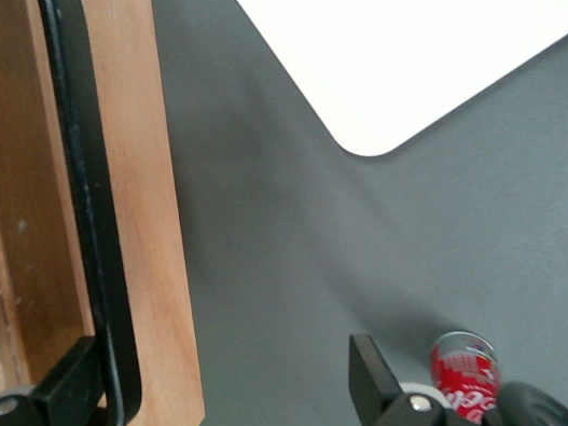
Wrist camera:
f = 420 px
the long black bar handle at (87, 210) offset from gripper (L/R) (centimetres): 4 to the left
